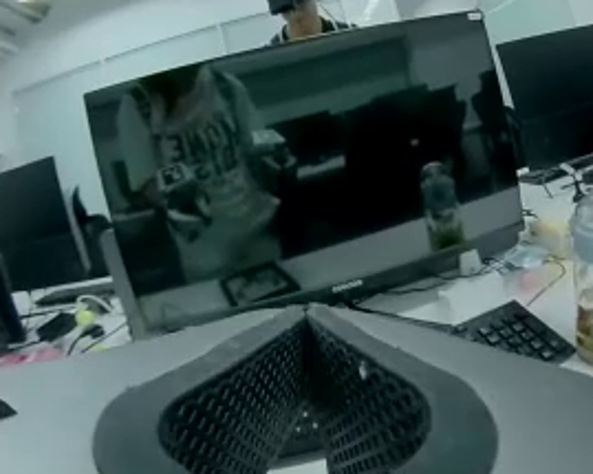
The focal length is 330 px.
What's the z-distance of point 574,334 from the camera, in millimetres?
about 354 millimetres
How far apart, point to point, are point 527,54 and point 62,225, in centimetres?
about 134.1 centimetres
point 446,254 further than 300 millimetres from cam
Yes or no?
yes
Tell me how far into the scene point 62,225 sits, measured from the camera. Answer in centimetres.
about 82.5 centimetres
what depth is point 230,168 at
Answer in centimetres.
about 42.1 centimetres
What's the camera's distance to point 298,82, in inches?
about 15.5 inches
